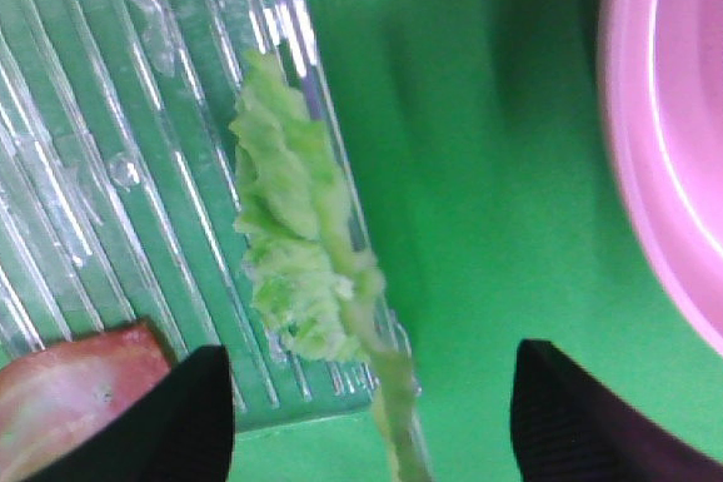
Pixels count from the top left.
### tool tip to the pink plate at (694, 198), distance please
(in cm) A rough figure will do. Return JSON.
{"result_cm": 10}

